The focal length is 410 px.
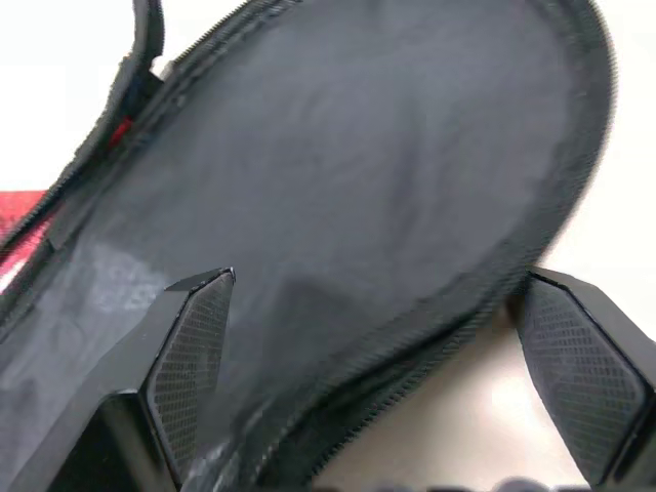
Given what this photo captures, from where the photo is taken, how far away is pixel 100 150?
0.182 metres

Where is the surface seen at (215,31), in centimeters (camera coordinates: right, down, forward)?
(-5.5, -10.4, 19.3)

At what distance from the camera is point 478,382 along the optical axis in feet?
0.326

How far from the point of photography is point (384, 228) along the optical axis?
11.3 cm

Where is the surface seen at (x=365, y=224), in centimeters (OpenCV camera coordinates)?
(1.1, -0.6, 11.6)

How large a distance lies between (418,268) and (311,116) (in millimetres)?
74

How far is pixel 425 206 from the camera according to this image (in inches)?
4.37

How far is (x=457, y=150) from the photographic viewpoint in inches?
4.51

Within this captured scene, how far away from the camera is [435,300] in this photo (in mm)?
97

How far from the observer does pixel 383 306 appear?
102 mm

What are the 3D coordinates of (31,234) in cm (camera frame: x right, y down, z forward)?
(-13.5, -0.5, 17.9)

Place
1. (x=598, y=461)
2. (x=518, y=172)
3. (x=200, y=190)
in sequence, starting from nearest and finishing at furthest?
(x=598, y=461) → (x=518, y=172) → (x=200, y=190)

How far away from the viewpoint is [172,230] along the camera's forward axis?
0.153 metres

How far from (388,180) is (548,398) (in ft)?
0.225

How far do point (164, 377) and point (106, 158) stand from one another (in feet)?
0.504

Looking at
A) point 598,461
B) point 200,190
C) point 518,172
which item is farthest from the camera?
point 200,190

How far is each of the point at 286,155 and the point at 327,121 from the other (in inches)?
0.74

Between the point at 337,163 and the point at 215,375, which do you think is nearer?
the point at 215,375

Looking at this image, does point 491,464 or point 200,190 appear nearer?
point 491,464

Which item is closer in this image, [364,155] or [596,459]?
[596,459]

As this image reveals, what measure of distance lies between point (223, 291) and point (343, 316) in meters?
0.031

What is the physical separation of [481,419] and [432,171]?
6.6cm

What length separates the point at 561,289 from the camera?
8.1 centimetres
